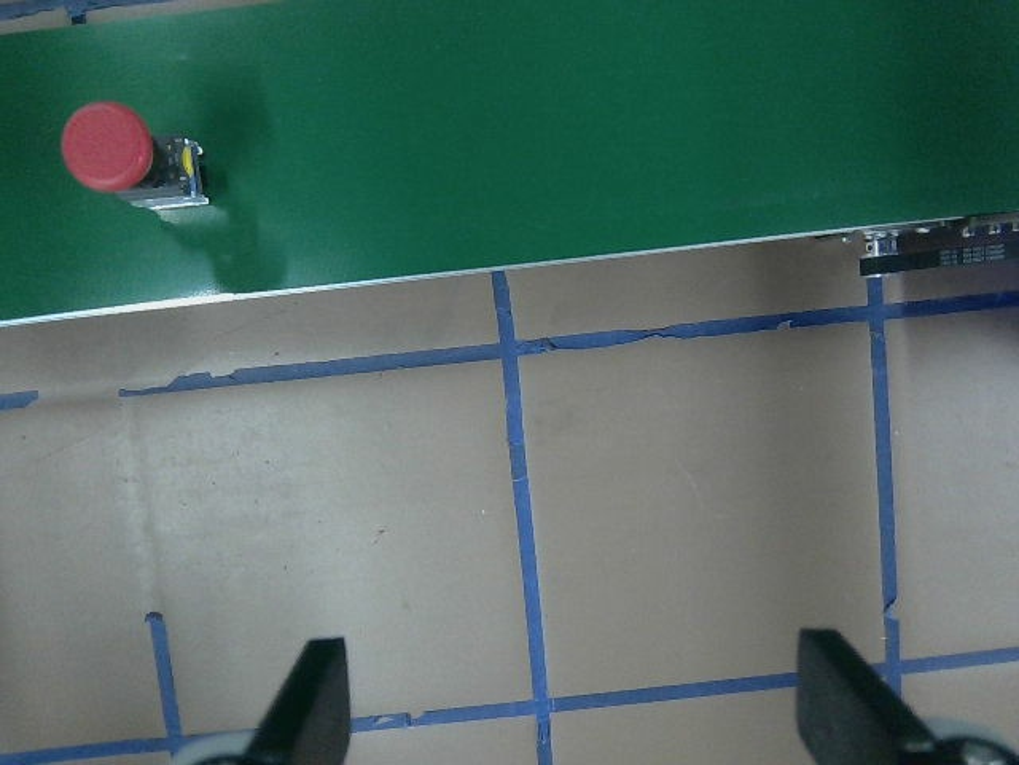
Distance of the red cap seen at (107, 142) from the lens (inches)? 13.0 inches
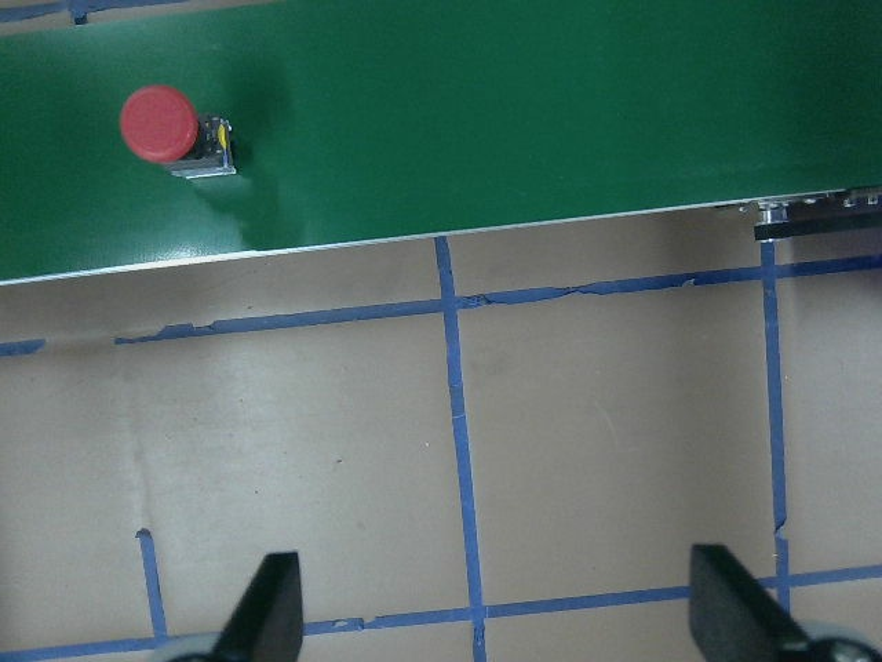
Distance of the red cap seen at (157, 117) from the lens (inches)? 13.0 inches
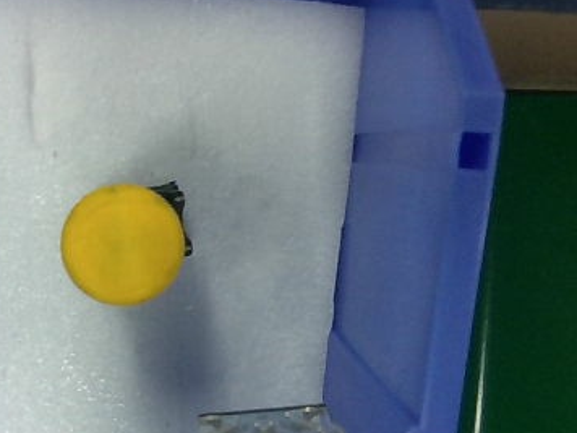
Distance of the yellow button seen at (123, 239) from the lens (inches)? 9.1 inches
